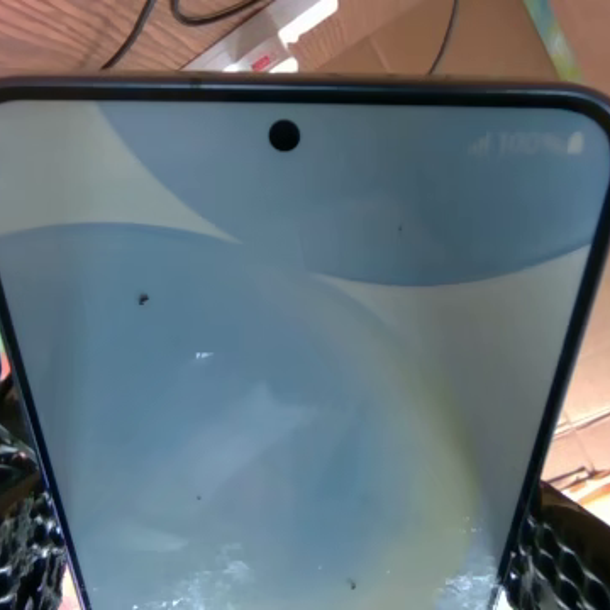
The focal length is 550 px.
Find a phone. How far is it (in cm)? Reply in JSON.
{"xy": [297, 390], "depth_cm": 7.5}
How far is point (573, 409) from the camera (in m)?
0.968
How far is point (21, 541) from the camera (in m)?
0.075
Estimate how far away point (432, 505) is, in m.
0.084
